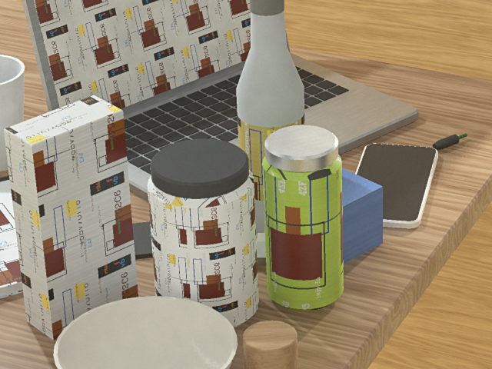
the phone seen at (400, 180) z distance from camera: 5.3 feet
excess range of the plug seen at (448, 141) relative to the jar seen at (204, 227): 1.1 feet
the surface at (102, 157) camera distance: 4.6 feet
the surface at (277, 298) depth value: 4.7 feet
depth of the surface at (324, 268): 4.7 feet
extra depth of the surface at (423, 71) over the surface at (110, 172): 1.5 feet
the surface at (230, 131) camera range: 5.7 feet
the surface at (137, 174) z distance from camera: 5.4 feet
